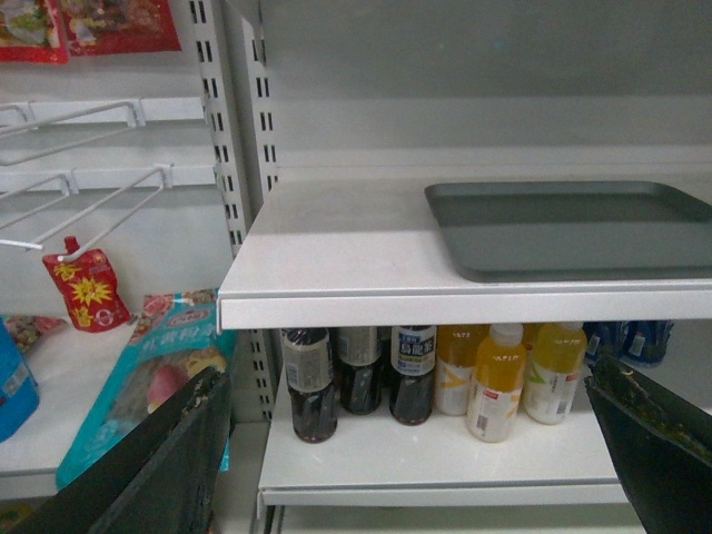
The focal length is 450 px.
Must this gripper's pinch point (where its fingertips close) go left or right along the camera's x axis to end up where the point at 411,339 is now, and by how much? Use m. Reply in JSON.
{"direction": "right", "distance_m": 0.052}

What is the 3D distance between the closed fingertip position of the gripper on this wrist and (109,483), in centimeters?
5.8

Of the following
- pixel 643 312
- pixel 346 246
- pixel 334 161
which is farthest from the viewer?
pixel 334 161

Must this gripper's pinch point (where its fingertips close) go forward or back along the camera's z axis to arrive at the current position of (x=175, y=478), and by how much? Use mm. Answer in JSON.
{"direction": "back", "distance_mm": 21}

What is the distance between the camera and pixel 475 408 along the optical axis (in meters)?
0.610

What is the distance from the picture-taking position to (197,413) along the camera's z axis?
0.085 m

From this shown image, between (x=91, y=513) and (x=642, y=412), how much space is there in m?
0.092

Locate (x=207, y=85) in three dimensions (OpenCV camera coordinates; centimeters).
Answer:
(-22.8, -27.8, 65.1)

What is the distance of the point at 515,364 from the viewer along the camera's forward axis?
22.41 inches

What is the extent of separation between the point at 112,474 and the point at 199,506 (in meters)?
0.032

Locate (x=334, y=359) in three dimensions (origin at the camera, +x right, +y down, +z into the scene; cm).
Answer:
(-4.4, 12.2, 65.4)

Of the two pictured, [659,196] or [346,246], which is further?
[659,196]

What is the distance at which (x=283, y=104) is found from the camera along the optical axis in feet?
2.188

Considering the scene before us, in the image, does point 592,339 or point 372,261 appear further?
point 592,339

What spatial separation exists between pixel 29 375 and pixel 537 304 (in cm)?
68.3

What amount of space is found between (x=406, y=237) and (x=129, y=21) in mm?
439

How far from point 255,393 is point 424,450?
0.454 meters

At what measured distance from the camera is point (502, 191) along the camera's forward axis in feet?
2.067

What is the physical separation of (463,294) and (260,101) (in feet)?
1.441

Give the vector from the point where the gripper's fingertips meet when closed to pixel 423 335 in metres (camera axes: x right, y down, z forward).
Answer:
(0.067, 0.054, 0.478)

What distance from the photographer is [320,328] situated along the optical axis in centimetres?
57.2

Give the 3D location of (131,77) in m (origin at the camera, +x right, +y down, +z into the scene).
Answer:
(-0.327, -0.280, 0.629)

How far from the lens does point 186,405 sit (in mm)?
83

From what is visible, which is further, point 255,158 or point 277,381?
point 277,381

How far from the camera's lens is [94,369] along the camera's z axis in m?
0.691

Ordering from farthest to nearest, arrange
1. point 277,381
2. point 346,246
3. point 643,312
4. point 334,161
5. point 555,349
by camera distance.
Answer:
point 277,381, point 334,161, point 555,349, point 346,246, point 643,312

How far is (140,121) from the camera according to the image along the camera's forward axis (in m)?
0.644
